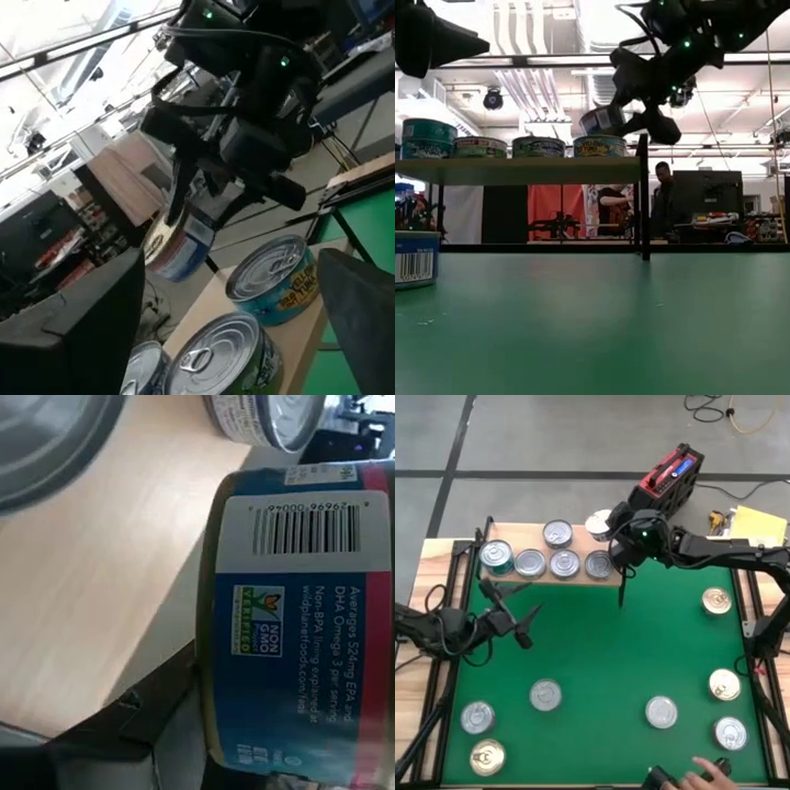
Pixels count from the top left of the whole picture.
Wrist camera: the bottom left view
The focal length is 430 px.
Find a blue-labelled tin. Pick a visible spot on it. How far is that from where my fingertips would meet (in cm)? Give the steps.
Where the fingertips would meet: pixel (305, 658), depth ≈ 10.9 cm
Blue-labelled tin: pixel (320, 620), depth ≈ 7.6 cm
Forward = object depth - fingertip depth = 7.6 - 10.9 = -3.3 cm
Right of the fingertips ≈ -0.1 cm
Down from the fingertips ≈ -1.2 cm
Distance = √(forward² + right² + down²) = √((-3.3)² + (-0.1)² + (-1.2)²) = 3.5 cm
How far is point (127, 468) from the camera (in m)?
0.159
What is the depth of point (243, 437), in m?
0.205
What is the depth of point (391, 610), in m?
0.074
